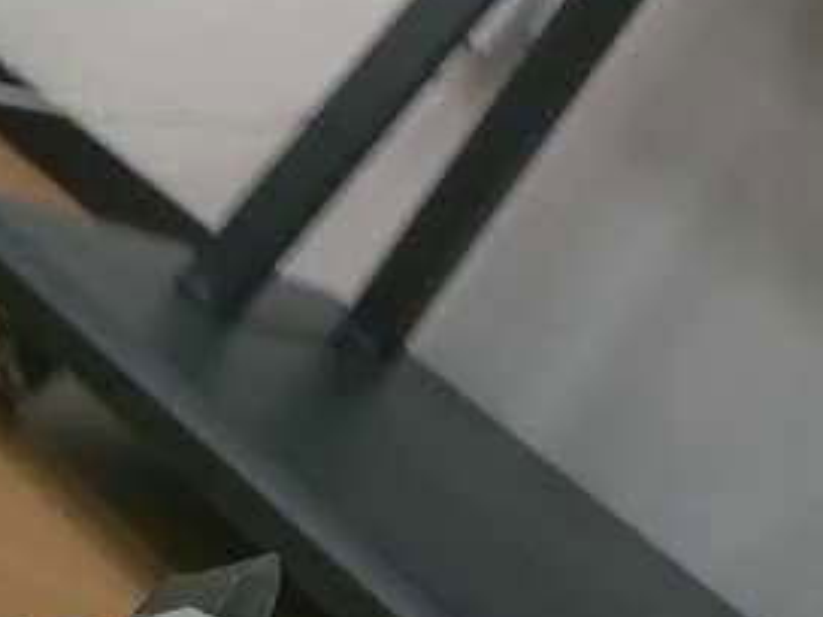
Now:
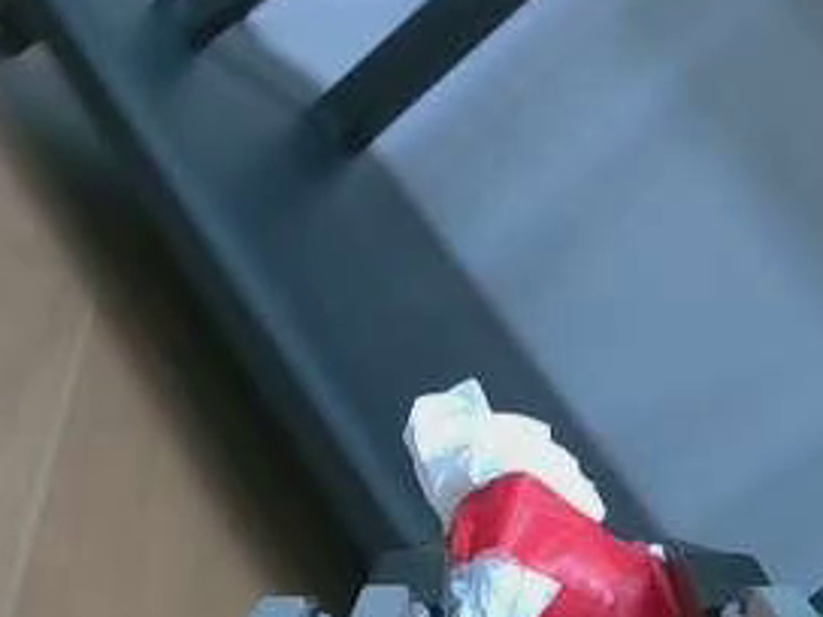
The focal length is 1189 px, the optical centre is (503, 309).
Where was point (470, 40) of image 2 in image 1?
[485, 219]
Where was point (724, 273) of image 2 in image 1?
[807, 389]
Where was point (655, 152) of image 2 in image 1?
[698, 280]
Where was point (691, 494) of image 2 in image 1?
out of view
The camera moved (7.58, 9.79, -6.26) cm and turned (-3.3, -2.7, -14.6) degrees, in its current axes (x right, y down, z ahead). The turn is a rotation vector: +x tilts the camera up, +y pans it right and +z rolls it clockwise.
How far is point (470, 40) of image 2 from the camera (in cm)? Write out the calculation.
In image 1: (485, 219)
Lens distortion: small
With the camera's turn undone = (485, 219) rotated by (3.3, 2.7, 14.6) degrees = (573, 156)
Disparity in y = 156 - 40 = 116 px
Pixels from centre = 156 - 309 = -153 px
Depth = (focal length * move down - pixels from centre * move ahead) / disparity = (1189 * 9.79 - (-153) * (-6.26)) / 116 = (11640.31 - 957.78) / 116 = 10682.53 / 116 = 92.1 cm
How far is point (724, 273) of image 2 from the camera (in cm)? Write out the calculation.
In image 1: (807, 389)
Lens distortion: small
With the camera's turn undone = (807, 389) rotated by (3.3, 2.7, 14.6) degrees = (844, 403)
Disparity in y = 403 - 273 = 130 px
Pixels from centre = 403 - 309 = 94 px
Depth = (focal length * move down - pixels from centre * move ahead) / disparity = (1189 * 9.79 - 94 * (-6.26)) / 130 = (11640.31 - (-588.44)) / 130 = 12228.75 / 130 = 94.1 cm
